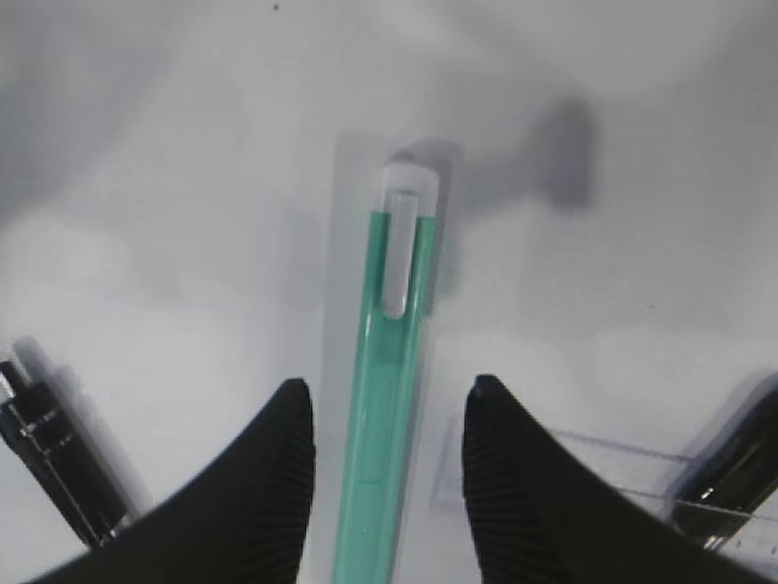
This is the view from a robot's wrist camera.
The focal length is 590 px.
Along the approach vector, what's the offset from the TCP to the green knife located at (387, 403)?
about 2.4 cm
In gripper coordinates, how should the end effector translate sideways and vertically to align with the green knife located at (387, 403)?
0.1 cm to the right / 2.1 cm down
